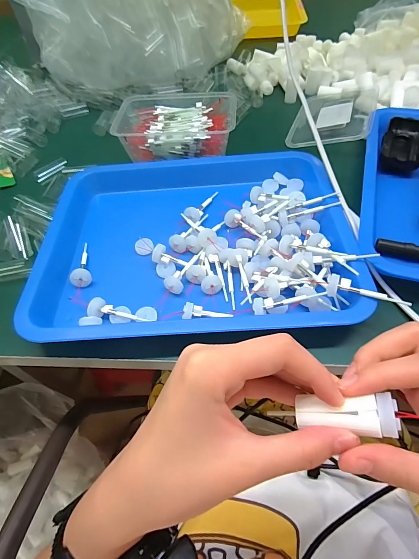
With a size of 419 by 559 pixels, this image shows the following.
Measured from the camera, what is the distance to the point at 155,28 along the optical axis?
0.55 meters

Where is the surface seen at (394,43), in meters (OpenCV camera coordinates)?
(0.353, -0.451, 0.603)

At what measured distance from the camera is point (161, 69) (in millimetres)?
575

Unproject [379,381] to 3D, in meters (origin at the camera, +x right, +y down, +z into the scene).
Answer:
(0.084, 0.051, 0.156)

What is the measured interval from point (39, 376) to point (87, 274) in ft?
2.49

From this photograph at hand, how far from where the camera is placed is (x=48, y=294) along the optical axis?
324 mm

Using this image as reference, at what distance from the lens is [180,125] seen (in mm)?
461

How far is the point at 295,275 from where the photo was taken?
0.32m

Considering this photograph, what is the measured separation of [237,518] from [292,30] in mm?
966

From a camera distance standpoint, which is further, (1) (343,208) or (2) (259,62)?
(2) (259,62)

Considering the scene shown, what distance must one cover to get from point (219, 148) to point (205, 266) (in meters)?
0.20

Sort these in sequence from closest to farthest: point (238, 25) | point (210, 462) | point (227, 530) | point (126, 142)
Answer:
point (210, 462)
point (227, 530)
point (126, 142)
point (238, 25)

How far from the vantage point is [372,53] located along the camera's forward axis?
59.1 cm

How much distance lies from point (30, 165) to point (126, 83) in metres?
0.24

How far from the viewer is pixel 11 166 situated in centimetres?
49.3

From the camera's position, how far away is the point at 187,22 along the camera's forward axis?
560 mm

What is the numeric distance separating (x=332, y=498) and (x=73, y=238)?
409 mm

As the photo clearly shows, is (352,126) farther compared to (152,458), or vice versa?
(352,126)

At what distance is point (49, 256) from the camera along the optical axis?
1.109 ft

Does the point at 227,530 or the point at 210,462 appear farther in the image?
the point at 227,530

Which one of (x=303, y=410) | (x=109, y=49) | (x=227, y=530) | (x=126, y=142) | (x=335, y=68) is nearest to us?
(x=303, y=410)

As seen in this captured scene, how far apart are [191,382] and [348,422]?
0.08 metres

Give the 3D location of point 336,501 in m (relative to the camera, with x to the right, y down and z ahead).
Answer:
(0.134, 0.234, 0.333)
